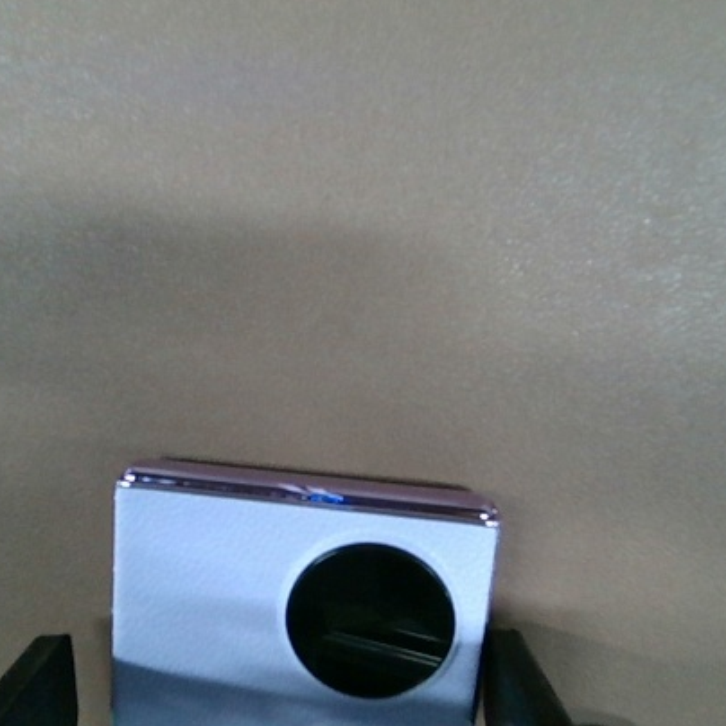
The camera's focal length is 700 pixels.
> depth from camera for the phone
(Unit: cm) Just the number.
12.9
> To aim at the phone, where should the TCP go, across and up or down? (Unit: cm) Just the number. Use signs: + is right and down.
(0.6, -2.3)
